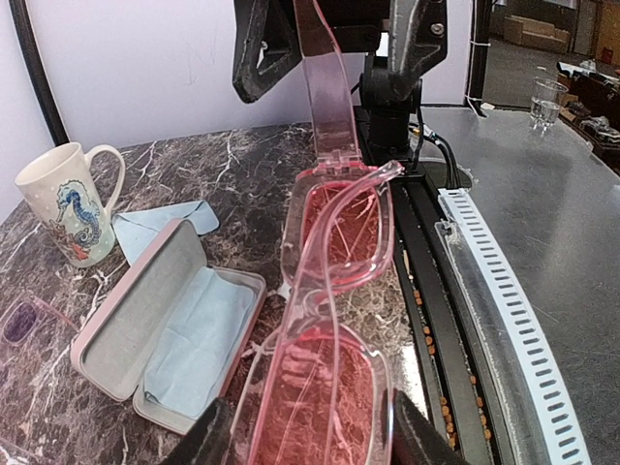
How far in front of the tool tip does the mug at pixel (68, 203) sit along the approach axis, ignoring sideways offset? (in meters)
0.23 m
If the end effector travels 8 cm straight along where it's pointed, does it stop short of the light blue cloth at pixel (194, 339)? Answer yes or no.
Yes
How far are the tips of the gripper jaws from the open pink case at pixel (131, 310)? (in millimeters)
190 mm
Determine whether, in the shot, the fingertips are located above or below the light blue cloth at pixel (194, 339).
Below
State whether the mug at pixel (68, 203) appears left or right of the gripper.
Left
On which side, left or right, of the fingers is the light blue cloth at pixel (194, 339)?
Left
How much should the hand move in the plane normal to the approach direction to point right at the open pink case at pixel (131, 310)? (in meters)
Left by 0.13 m and down by 0.06 m
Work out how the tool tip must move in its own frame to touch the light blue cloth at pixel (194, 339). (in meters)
Left by 0.10 m, down by 0.11 m and forward by 0.15 m
